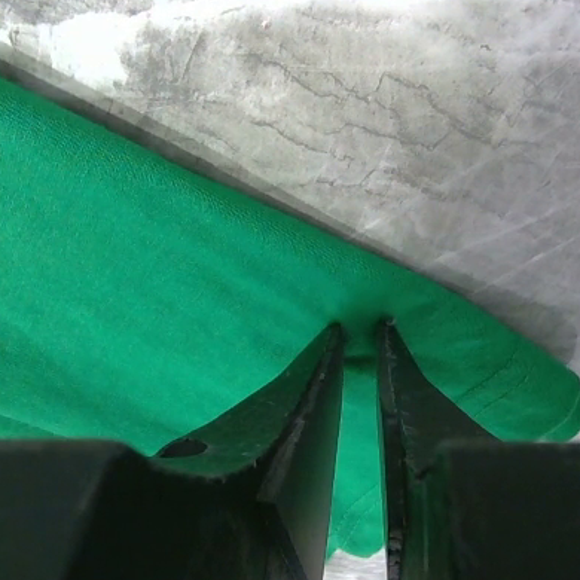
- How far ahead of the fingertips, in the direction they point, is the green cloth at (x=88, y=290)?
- Estimated 0.2 in.
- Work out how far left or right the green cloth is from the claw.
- Roughly 2.6 in left.
